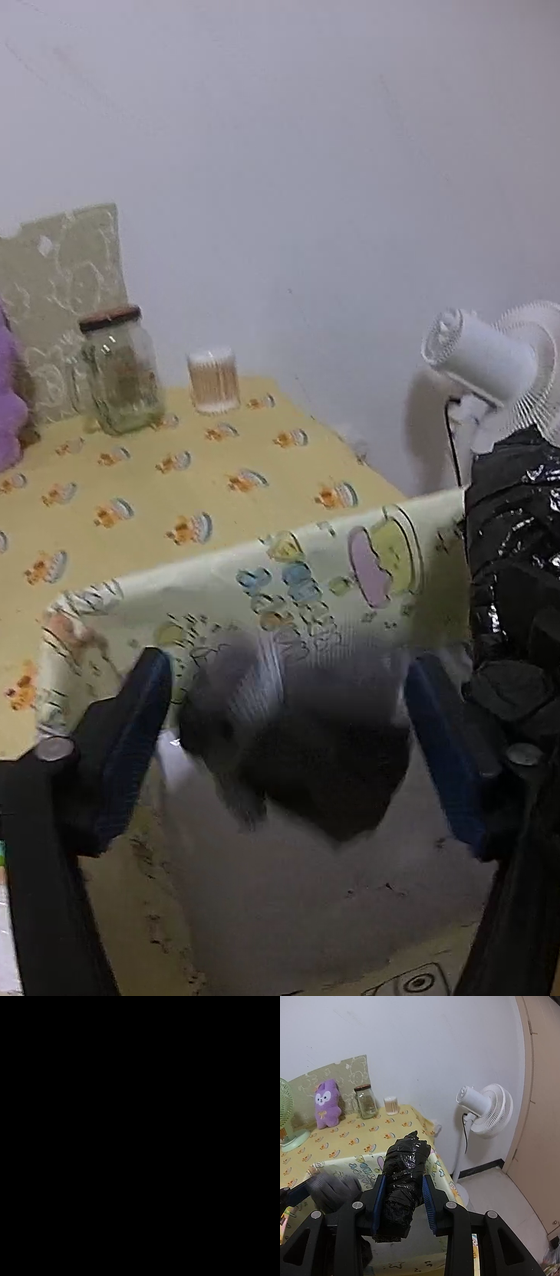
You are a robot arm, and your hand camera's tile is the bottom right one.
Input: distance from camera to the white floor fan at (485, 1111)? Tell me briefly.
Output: 604 mm.
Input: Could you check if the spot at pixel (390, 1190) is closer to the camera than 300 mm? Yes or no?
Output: Yes
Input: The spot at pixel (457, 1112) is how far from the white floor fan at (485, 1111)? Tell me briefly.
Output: ~230 mm
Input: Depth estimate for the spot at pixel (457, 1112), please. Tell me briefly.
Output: Approximately 817 mm.
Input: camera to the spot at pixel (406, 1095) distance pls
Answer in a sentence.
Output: The spot at pixel (406, 1095) sits about 683 mm away.
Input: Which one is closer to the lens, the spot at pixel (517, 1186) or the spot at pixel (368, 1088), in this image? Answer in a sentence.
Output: That would be the spot at pixel (368, 1088).
